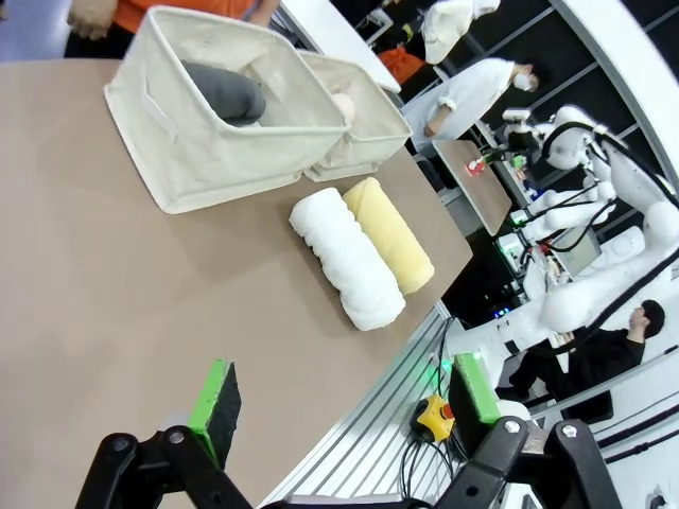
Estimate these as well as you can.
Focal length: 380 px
Work out how much farther the point at (446,233) lies from the camera than the point at (429,409) does.
Answer: 0.258m
Taking depth into account, what's the distance between the point at (283,130) and the point at (429,409)?
Answer: 0.627m
Estimate the distance from the camera to the point at (498,277).
Answer: 2.017m
Next, the distance between the point at (256,200) and the point at (498,277).
Answer: 1.801m
What depth does the camera see the point at (256,200) at?
Answer: 0.533m
Is the point at (283,130) at a shallower depth than the point at (385,167)? (yes/no)
Answer: Yes
